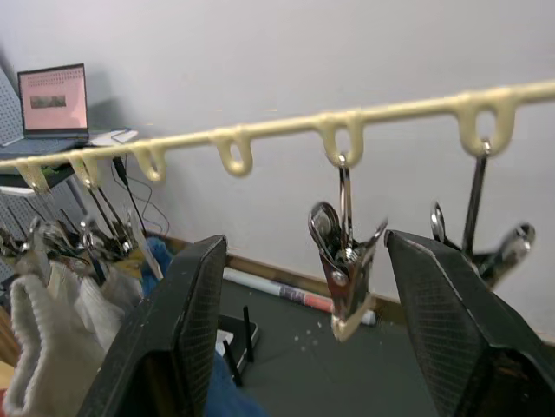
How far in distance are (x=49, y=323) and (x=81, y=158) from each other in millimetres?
87

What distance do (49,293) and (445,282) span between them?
0.649 feet

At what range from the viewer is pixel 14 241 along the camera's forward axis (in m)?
0.190

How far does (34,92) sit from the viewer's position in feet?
3.913

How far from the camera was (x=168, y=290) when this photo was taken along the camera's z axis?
0.072m

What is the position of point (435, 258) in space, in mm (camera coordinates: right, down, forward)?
(37, 12, 79)

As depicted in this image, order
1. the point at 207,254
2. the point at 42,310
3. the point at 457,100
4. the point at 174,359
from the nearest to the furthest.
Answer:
the point at 174,359
the point at 207,254
the point at 457,100
the point at 42,310

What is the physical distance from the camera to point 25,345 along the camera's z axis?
168mm

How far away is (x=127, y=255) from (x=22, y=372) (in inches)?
3.08

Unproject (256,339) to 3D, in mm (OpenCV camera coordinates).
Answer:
(-74, 437, 1110)

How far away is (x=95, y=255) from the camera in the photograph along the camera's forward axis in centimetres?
20.8

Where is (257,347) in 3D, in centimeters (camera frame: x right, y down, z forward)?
(-6.8, 46.7, 111.3)

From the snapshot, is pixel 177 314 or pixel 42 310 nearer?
pixel 177 314

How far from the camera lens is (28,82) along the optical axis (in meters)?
1.195

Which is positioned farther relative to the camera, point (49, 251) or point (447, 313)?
point (49, 251)

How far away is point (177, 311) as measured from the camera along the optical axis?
0.219 feet

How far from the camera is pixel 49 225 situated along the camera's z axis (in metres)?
0.204

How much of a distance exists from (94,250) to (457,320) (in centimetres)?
20.6

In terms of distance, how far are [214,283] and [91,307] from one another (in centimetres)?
14.8

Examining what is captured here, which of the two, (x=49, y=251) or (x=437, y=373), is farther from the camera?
(x=49, y=251)

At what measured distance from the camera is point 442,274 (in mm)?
74

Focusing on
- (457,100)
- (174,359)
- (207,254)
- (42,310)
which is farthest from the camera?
(42,310)
